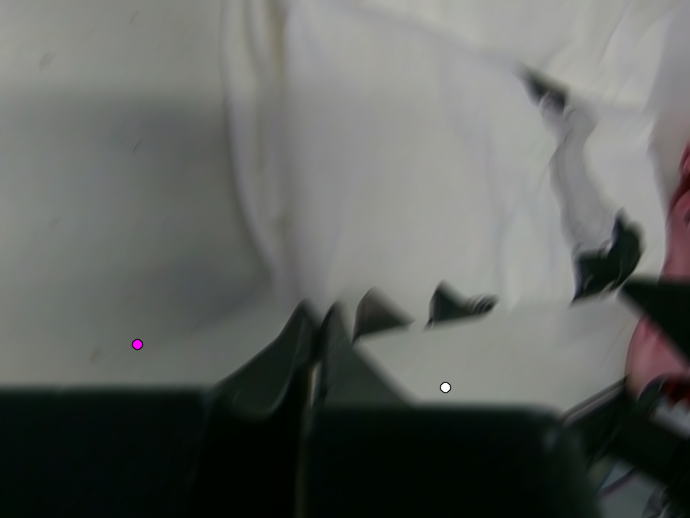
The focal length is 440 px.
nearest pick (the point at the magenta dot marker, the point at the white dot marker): The point at the magenta dot marker
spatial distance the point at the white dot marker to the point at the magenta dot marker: 8 inches
